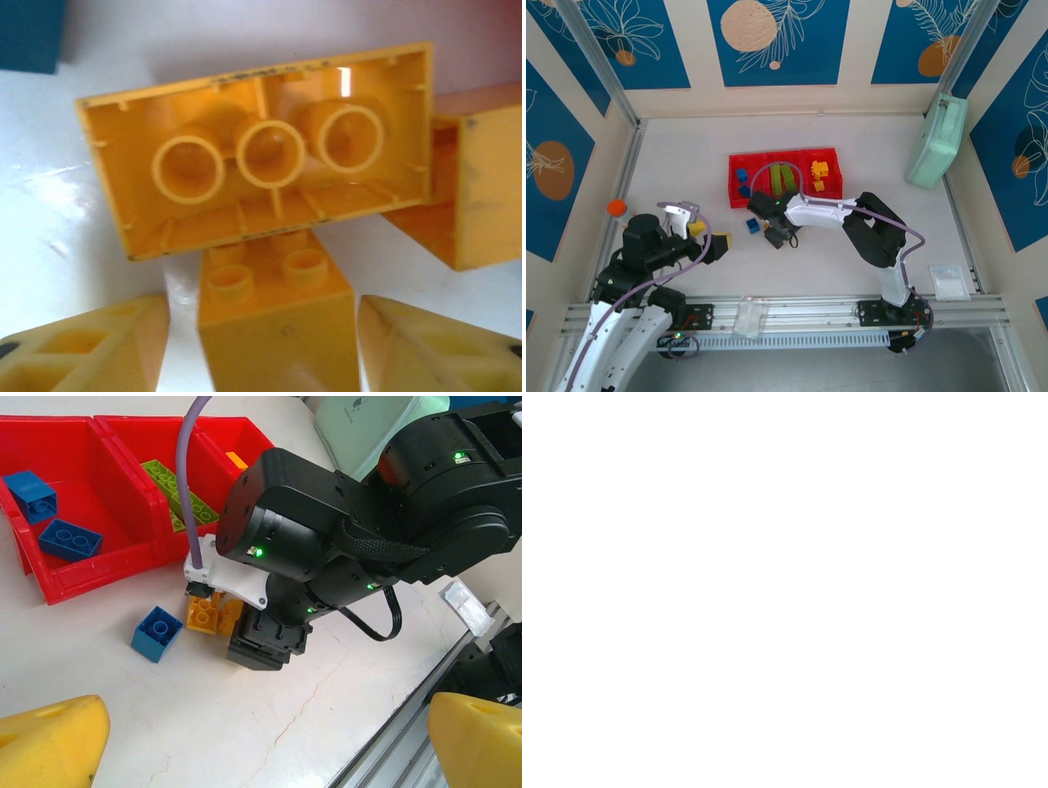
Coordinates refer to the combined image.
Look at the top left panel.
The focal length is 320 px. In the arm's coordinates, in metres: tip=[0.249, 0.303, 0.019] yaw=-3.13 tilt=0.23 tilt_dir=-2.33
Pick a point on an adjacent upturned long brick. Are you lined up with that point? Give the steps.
Adjacent upturned long brick: at (261, 151)
Going straight down, the gripper lands at: (264, 310)
Gap right in the image ≈ -0.001 m
Gap up in the image ≈ 0.048 m
Image right, in the arm's axes = (cos(yaw), sin(yaw)) = (cos(-3.13), sin(-3.13)) = (-1.000, -0.012)
Image up, in the arm's axes = (-sin(yaw), cos(yaw)) = (0.012, -1.000)
Move = gap right * image right + gap up * image up = -0.001 * (-1.000, -0.012) + 0.048 * (0.012, -1.000) = (0.002, -0.048) m
Goal = tip + move = (0.249, 0.303) + (0.002, -0.048) = (0.251, 0.255) m
Length of the move = sqrt(0.002^2 + (-0.048)^2) = 0.048 m
Lined up (within 0.02 m)? 0.048 >= 0.02, so no
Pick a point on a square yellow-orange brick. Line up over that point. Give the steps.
Square yellow-orange brick: at (273, 306)
Going straight down, the gripper lands at: (264, 310)
Gap right in the image ≈ -0.002 m
Gap up in the image ≈ 0.021 m
Image right, in the arm's axes = (cos(yaw), sin(yaw)) = (cos(-3.13), sin(-3.13)) = (-1.000, -0.012)
Image up, in the arm's axes = (-sin(yaw), cos(yaw)) = (0.012, -1.000)
Move = gap right * image right + gap up * image up = -0.002 * (-1.000, -0.012) + 0.021 * (0.012, -1.000) = (0.002, -0.021) m
Goal = tip + move = (0.249, 0.303) + (0.002, -0.021) = (0.251, 0.282) m
Length of the move = sqrt(0.002^2 + (-0.021)^2) = 0.021 m
Lined up already (within 0.02 m)? 0.021 >= 0.02, so no
